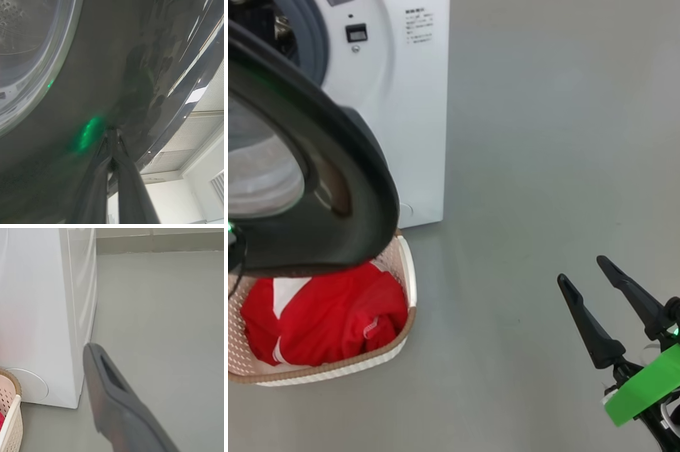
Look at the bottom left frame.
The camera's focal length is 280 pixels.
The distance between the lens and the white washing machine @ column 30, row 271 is 14.5 inches.
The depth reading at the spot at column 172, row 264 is 41.5 inches.
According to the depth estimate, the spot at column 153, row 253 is 44.0 inches from the camera.
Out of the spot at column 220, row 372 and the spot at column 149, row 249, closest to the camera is the spot at column 220, row 372.
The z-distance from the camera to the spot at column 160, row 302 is 35.2 inches.
